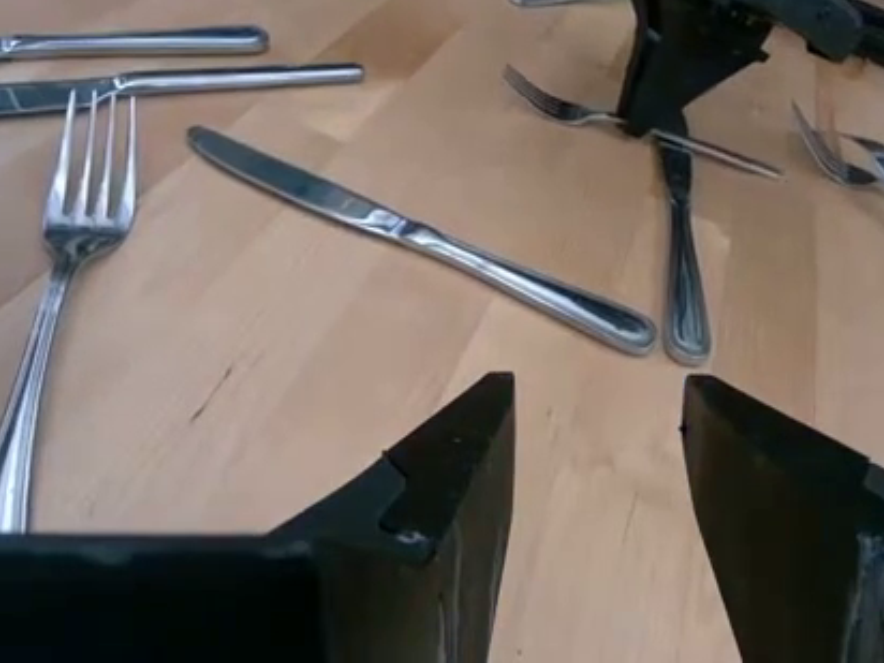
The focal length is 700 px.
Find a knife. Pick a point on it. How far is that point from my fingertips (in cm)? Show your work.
Where the fingertips would meet: at (581, 405), depth ≈ 11.0 cm
Knife: at (612, 322), depth ≈ 28.4 cm
Ahead = object depth - fingertip depth = 28.4 - 11.0 = 17.4 cm
Right of the fingertips ≈ 2.9 cm
Down from the fingertips ≈ -0.3 cm
Total distance = sqrt(ahead^2 + right^2 + down^2) = sqrt(17.4^2 + 2.9^2 + (-0.3)^2) = 17.6 cm
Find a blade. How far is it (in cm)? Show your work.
Position in the image: (318, 194)
Opposite edges: (186, 135), (399, 232)
Apparent size = sqrt((399 - 186)^2 + (232 - 135)^2) = 234 px
Real size ≈ 10.2 cm
Distance = focal length * real size / apparent size = 700 * 10.2 / 234 = 30.5 cm
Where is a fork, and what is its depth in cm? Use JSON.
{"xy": [84, 230], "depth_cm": 24.8}
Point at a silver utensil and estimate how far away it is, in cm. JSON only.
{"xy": [850, 177], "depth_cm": 42.4}
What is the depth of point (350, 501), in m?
0.07
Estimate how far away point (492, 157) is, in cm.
34.4
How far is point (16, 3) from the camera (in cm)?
32.9
